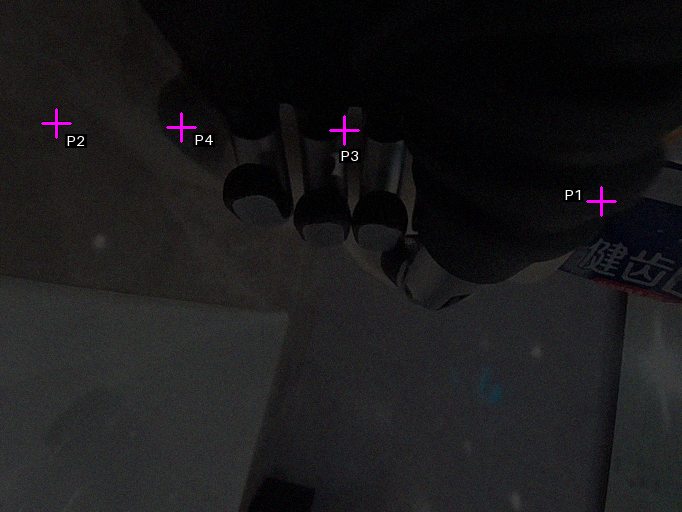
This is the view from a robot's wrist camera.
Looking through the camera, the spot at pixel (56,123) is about 7.1 cm away.
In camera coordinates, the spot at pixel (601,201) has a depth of 5.4 cm.
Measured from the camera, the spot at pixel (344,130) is 10.8 cm away.
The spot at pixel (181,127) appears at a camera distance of 10.3 cm.
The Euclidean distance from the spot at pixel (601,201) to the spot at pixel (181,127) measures 11.3 cm.
